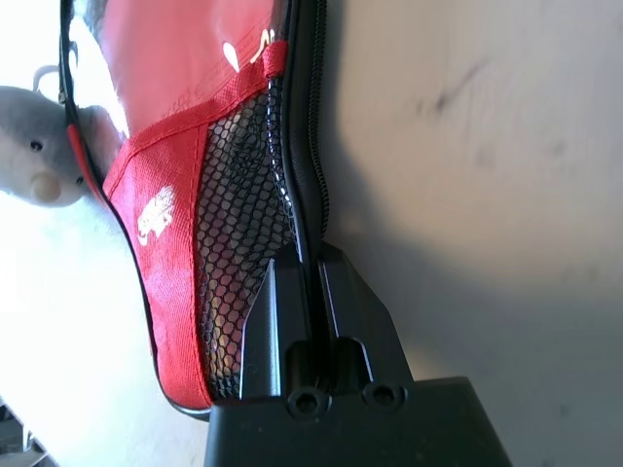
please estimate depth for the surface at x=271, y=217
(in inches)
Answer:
5.4in
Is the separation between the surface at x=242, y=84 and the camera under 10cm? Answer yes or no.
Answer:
no
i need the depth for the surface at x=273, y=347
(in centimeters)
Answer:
8.8cm
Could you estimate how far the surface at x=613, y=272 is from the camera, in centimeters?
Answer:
10.7cm
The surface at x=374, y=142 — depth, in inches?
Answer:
6.0in
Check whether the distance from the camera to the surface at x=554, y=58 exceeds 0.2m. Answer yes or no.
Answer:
no
